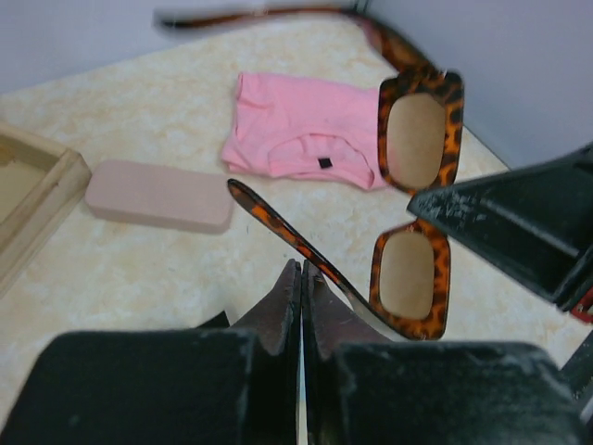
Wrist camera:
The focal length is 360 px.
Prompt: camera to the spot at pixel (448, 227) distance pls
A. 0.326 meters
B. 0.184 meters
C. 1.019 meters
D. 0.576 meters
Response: B

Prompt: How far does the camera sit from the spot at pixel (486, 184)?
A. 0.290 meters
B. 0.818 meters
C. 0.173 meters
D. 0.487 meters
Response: C

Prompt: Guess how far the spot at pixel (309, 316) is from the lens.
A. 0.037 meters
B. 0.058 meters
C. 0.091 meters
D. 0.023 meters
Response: C

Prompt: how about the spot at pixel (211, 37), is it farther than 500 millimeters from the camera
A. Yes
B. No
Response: A

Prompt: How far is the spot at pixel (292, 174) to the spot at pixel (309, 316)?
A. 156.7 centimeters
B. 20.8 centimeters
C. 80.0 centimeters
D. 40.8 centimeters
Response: D

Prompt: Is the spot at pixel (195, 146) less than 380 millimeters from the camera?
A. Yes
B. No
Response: B

